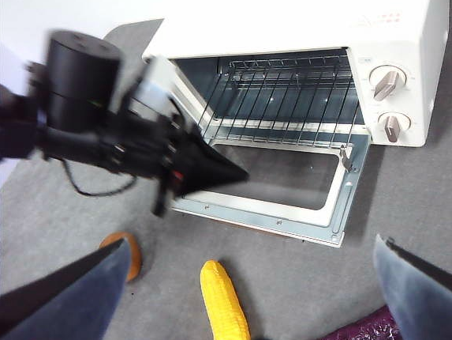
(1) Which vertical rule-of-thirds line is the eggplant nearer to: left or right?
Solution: right
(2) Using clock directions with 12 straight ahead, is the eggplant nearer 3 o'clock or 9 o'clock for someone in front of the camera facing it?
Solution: 9 o'clock
